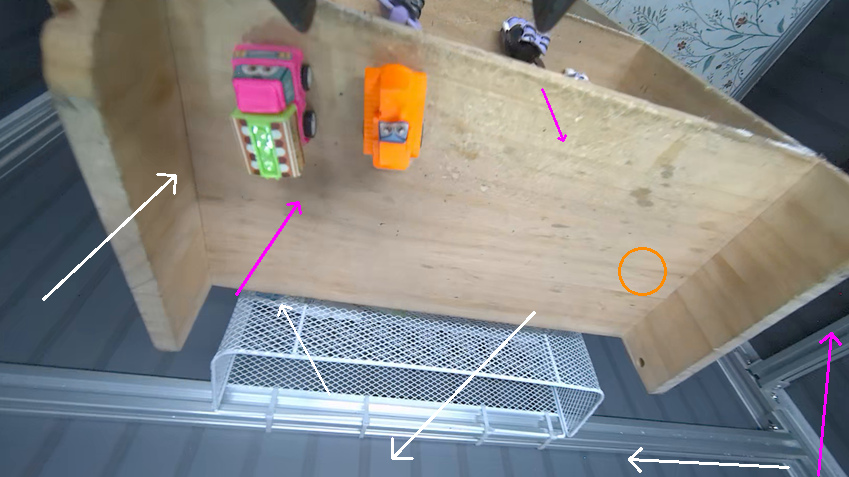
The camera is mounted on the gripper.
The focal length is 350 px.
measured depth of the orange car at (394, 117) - 15.8cm
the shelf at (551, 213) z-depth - 23.4cm
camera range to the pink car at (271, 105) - 14.5cm
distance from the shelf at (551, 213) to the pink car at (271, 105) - 17.9cm
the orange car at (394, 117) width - 2.8cm
